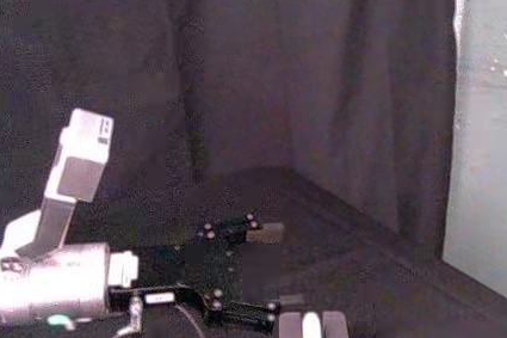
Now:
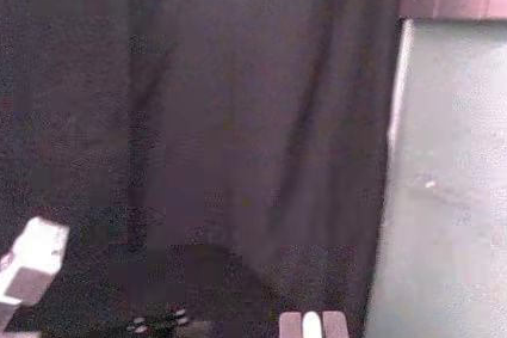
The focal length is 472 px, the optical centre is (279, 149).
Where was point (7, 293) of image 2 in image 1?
[61, 189]
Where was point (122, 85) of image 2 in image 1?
[160, 8]
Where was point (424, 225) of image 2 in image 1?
[501, 120]
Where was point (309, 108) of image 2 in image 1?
[361, 8]
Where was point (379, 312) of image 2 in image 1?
[459, 220]
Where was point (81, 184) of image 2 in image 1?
[137, 118]
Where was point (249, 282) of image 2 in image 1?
[319, 198]
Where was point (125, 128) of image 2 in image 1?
[171, 54]
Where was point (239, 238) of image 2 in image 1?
[302, 158]
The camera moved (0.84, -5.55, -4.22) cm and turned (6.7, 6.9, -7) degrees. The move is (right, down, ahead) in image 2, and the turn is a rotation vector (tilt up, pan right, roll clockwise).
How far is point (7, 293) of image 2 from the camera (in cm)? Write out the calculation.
Same point in image 1: (61, 189)
Lens distortion: small
Corrected for the turn = (61, 189) rotated by (-6.7, -6.9, 7) degrees = (-23, 217)
Disparity in y = 217 - 293 = -76 px
Pixels from centre = 217 - 149 = 68 px
Depth = (focal length * move down - pixels from centre * move ahead) / disparity = (472 * (-5.55) - 68 * (-4.22)) / (-76) = (-2619.6 - (-286.96)) / (-76) = -2332.64 / (-76) = 30.7 cm
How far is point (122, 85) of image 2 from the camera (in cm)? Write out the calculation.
Same point in image 1: (160, 8)
Lens distortion: small
Corrected for the turn = (160, 8) rotated by (-6.7, -6.9, 7) degrees = (117, 46)
Disparity in y = 46 - 85 = -39 px
Pixels from centre = 46 - 149 = -103 px
Depth = (focal length * move down - pixels from centre * move ahead) / disparity = (472 * (-5.55) - (-103) * (-4.22)) / (-39) = (-2619.6 - 434.66) / (-39) = -3054.26 / (-39) = 78.3 cm
